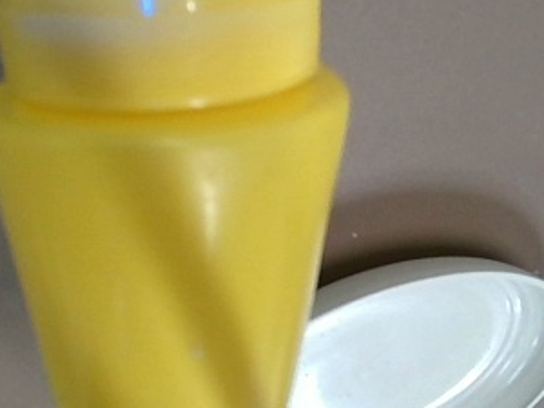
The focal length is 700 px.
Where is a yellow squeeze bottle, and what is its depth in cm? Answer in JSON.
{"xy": [162, 129], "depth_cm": 7.6}
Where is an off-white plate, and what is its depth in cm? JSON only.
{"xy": [428, 354], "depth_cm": 34.9}
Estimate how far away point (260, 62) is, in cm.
8.2
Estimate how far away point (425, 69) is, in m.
0.228
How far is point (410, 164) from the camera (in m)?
0.257
